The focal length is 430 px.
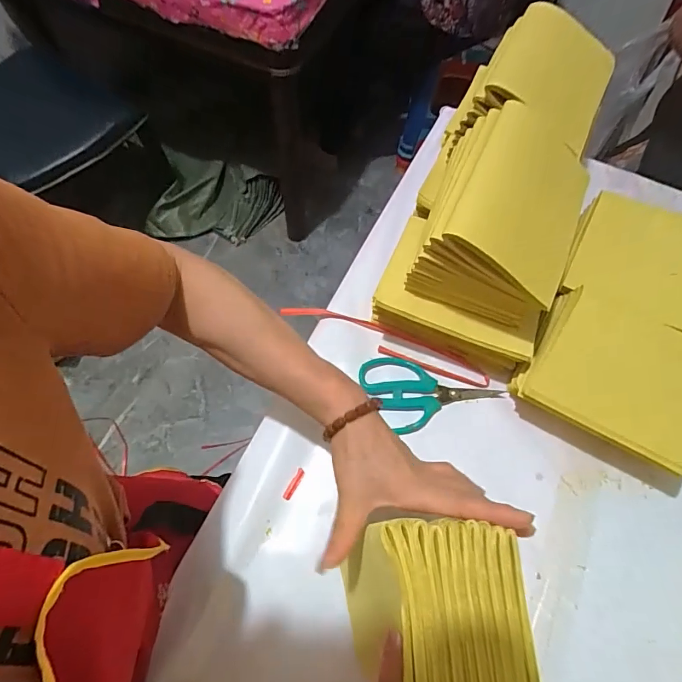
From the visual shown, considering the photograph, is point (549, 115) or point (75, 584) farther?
point (549, 115)

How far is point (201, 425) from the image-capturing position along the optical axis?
1.364m

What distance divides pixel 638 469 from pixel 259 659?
1.321ft

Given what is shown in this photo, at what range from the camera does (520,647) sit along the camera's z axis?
24.6 cm

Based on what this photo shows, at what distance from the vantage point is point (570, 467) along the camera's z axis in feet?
1.443

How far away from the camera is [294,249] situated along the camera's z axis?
1648mm

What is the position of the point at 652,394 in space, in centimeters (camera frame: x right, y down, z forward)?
(31.4, 5.4, 43.4)

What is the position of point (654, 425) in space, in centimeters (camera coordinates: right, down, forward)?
(31.3, 8.5, 43.0)

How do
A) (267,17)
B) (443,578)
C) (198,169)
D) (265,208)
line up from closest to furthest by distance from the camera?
1. (443,578)
2. (267,17)
3. (265,208)
4. (198,169)

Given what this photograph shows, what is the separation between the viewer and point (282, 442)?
441mm

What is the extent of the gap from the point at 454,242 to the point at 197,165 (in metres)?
1.736

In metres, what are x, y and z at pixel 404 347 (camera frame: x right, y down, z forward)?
(0.073, 0.007, 0.494)

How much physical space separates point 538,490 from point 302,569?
0.247 m

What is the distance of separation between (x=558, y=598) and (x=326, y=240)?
57.92 inches

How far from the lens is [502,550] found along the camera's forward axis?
268 millimetres

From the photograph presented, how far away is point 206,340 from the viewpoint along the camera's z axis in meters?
0.348

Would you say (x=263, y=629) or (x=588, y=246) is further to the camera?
(x=588, y=246)

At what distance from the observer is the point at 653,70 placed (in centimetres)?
82.8

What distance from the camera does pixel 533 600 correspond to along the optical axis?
0.391 m

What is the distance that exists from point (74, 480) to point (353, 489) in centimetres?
16.7

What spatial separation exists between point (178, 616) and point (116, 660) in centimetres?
13.7

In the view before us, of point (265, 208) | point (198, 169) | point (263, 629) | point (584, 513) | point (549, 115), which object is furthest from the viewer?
point (198, 169)

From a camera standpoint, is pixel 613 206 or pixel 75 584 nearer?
pixel 75 584
